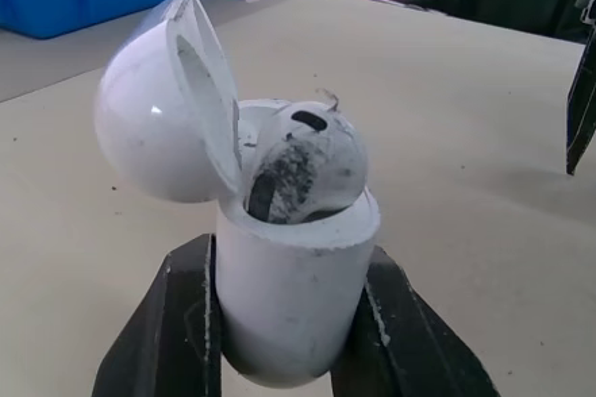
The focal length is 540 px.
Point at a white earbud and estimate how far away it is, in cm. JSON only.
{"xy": [310, 170], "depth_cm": 6.2}
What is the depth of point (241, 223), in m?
0.063
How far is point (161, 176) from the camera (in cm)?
6.1
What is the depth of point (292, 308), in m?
0.066
